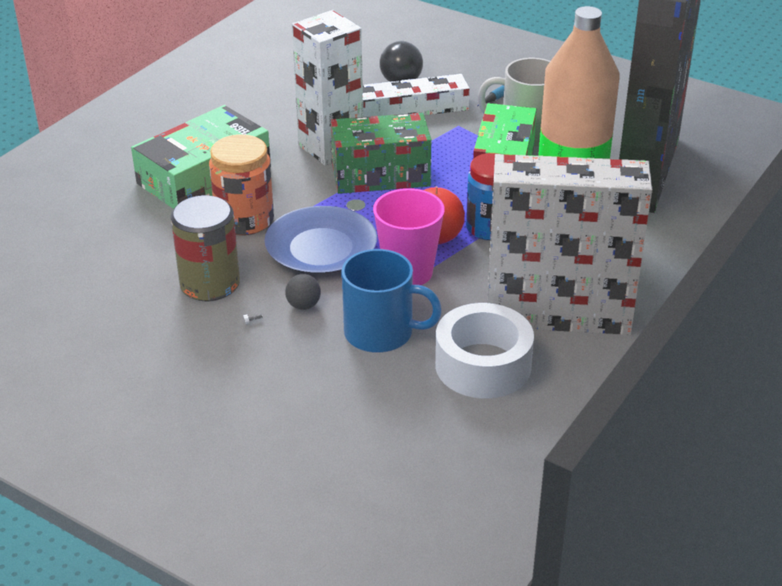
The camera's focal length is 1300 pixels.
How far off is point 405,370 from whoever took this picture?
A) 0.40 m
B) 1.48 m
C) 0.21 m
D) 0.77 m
B
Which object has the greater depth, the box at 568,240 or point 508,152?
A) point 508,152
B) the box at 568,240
A
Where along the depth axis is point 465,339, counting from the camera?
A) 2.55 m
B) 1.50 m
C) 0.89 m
B
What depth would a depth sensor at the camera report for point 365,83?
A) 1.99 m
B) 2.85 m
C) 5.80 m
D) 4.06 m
A
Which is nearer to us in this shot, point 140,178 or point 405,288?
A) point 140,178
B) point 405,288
B
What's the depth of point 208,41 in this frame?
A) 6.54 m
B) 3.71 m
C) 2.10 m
C
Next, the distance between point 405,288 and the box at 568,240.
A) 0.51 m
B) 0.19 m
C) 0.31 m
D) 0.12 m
B
